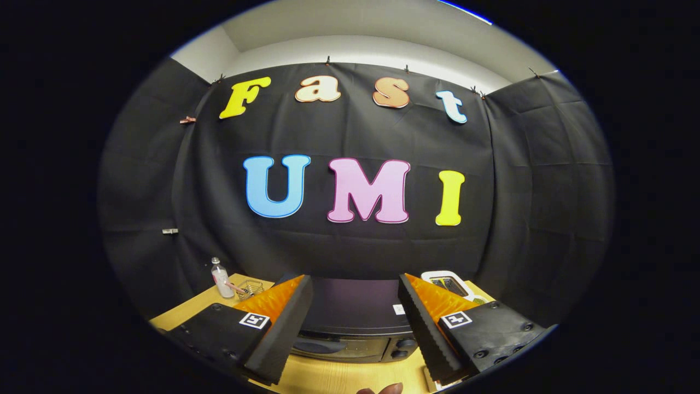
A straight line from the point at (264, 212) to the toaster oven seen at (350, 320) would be 64.9 centimeters long.
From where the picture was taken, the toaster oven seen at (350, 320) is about 25.0 centimeters away.
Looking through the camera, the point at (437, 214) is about 77.9 centimeters away.
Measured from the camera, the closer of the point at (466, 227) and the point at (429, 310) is the point at (429, 310).
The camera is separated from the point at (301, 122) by 72.6 centimeters.
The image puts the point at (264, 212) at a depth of 72.6 centimeters.
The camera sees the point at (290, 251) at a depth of 73.8 centimeters.
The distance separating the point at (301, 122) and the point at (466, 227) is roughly 100.9 centimeters.
